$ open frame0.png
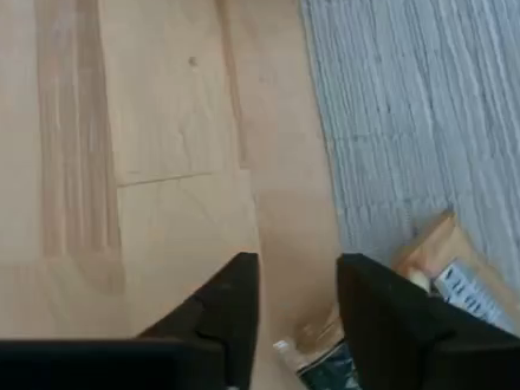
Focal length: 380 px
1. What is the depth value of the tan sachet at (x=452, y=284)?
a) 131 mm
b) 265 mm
a) 131 mm
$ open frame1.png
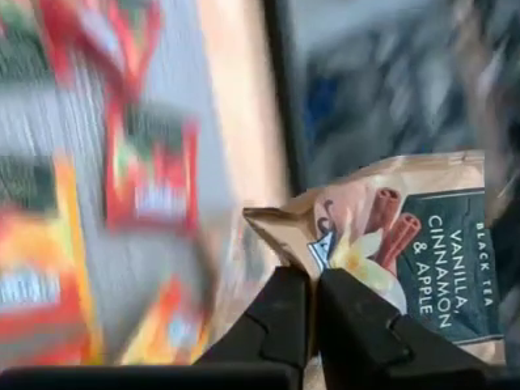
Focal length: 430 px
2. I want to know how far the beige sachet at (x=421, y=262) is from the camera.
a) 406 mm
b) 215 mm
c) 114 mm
c) 114 mm
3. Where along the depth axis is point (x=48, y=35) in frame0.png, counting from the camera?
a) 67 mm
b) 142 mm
b) 142 mm
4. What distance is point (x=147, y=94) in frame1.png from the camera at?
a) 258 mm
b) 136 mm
a) 258 mm
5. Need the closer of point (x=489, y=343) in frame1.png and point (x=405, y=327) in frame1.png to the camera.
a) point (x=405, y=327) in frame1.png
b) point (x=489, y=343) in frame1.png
a) point (x=405, y=327) in frame1.png
